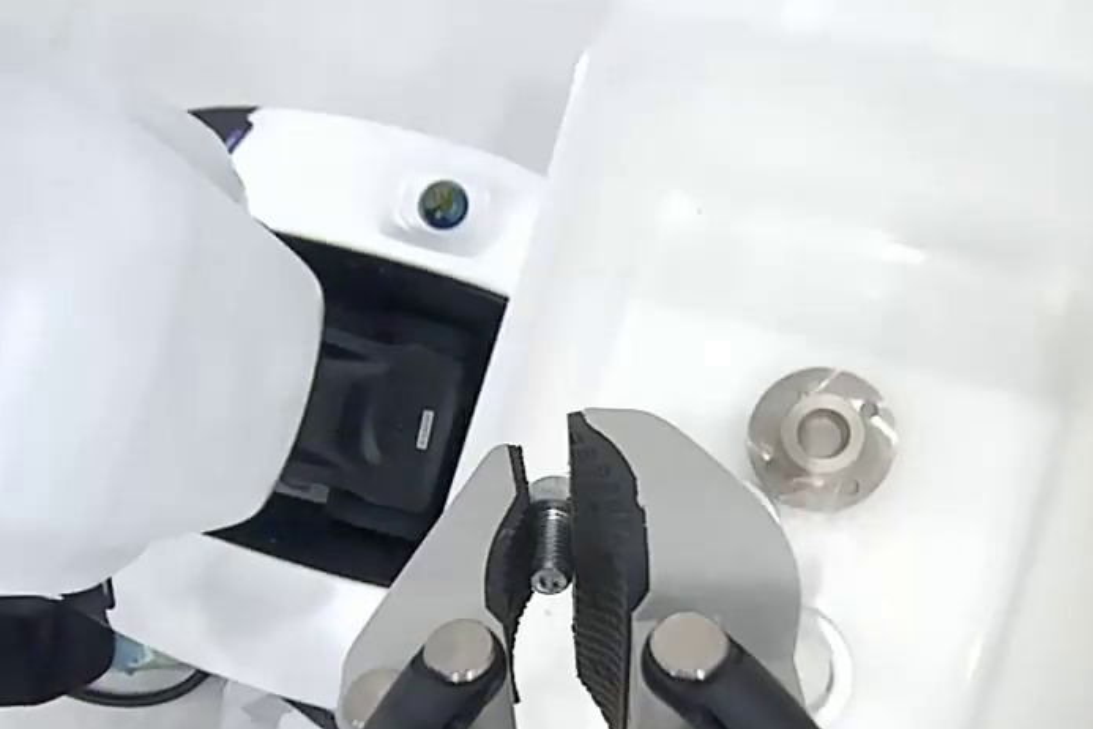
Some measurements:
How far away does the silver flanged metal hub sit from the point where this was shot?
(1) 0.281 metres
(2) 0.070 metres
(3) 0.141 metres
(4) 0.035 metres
1

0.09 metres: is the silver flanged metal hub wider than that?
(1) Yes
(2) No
2

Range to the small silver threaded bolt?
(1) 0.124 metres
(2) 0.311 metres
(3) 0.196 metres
1

